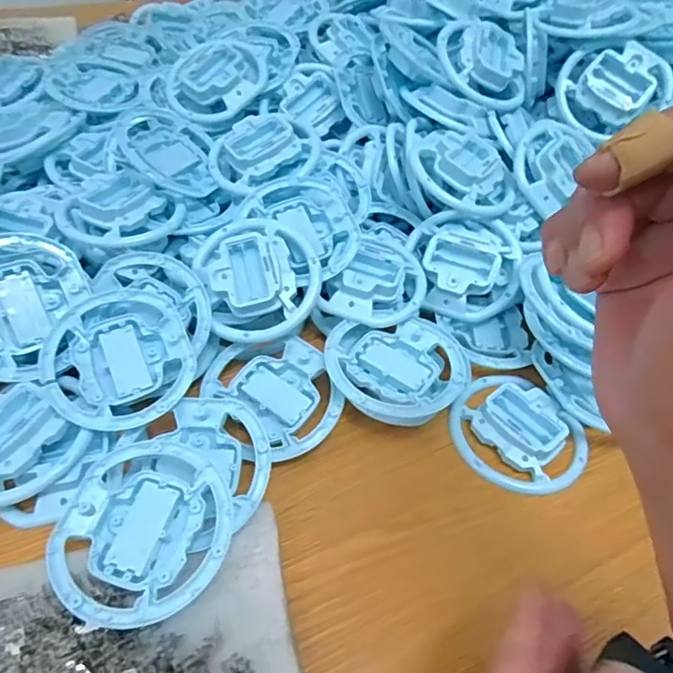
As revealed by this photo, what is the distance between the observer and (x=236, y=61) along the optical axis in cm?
56.0

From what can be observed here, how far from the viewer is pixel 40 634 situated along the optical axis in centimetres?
30.4

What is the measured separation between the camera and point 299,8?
26.33 inches

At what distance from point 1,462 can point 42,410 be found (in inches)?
1.56

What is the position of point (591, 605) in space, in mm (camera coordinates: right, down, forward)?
(159, 168, 345)

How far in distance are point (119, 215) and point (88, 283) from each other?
6.6 cm

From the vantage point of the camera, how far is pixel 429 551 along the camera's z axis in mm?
369

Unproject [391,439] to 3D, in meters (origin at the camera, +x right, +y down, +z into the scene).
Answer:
(0.042, 0.079, 0.425)

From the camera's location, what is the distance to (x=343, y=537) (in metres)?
0.372

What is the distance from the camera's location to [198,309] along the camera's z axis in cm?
42.7

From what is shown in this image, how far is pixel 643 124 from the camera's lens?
165 mm

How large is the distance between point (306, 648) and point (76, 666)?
0.402 feet

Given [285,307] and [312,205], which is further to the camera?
[312,205]

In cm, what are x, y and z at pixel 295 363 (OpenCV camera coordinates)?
(-3.2, 2.1, 43.5)

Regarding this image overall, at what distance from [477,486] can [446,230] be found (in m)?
0.225

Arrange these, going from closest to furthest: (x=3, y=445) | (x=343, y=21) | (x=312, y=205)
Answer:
(x=3, y=445), (x=312, y=205), (x=343, y=21)

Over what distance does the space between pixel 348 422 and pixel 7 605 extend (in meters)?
0.243

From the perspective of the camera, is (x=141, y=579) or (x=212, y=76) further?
(x=212, y=76)

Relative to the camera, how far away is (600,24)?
55.3 cm

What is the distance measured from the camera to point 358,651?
0.321 m

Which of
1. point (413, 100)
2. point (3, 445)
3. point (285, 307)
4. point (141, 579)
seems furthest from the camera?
point (413, 100)

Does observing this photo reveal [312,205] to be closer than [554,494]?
No

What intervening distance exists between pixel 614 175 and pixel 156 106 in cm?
50.0
